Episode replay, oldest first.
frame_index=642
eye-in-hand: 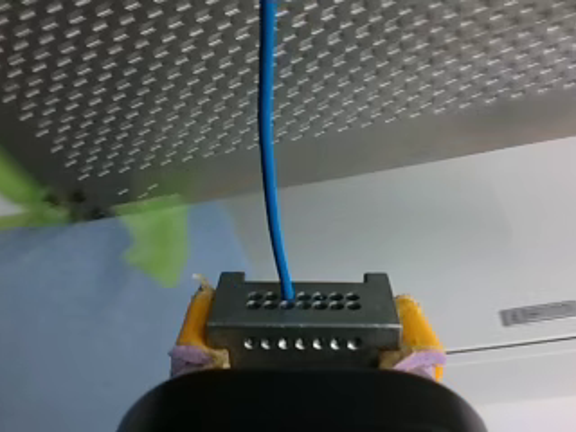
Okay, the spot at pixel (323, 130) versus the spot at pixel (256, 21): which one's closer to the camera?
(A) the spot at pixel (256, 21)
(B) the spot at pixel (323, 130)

(A) the spot at pixel (256, 21)

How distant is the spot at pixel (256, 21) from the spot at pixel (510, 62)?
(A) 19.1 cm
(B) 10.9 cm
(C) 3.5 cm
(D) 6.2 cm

(A) 19.1 cm

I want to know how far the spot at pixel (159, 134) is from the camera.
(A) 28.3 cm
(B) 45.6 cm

(B) 45.6 cm

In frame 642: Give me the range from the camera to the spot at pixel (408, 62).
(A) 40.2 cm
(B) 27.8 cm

(A) 40.2 cm

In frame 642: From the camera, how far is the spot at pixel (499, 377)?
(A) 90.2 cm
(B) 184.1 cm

(A) 90.2 cm

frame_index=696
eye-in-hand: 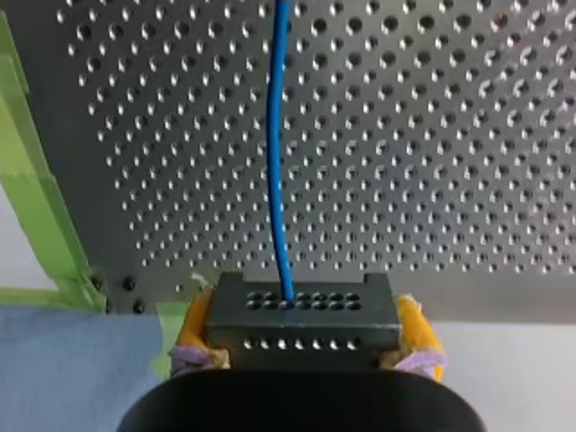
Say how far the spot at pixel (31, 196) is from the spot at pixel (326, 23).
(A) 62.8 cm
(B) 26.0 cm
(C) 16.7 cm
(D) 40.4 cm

(B) 26.0 cm

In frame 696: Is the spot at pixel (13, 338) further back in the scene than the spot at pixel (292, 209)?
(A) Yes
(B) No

(A) Yes

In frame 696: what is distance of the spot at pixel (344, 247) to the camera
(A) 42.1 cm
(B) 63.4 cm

(A) 42.1 cm

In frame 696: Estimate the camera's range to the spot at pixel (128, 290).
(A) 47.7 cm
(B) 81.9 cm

(A) 47.7 cm

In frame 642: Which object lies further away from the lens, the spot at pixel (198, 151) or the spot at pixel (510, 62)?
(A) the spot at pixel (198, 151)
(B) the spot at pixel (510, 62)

(A) the spot at pixel (198, 151)

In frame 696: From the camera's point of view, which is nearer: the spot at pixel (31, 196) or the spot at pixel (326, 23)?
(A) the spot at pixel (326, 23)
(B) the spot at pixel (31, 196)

(A) the spot at pixel (326, 23)

